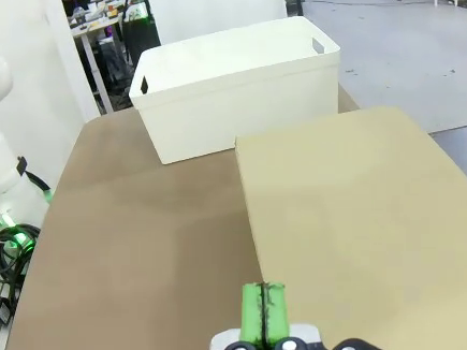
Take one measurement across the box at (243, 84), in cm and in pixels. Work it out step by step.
Real size ≈ 33.1 cm
Opposite edges: (139, 111), (338, 61)
Size in pixels = sqrt((338 - 139)^2 + (111 - 61)^2) = 205 px
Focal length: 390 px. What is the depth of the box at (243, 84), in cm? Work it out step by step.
Distance from the camera = focal length * real size / size in pixels = 390 * 33.1 / 205 = 63.0 cm
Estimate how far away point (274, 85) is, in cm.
62.0
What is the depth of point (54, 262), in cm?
51.9
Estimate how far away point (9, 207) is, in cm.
71.6
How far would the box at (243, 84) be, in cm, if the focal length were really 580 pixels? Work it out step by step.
Distance from the camera = focal length * real size / size in pixels = 580 * 33.1 / 205 = 93.6 cm
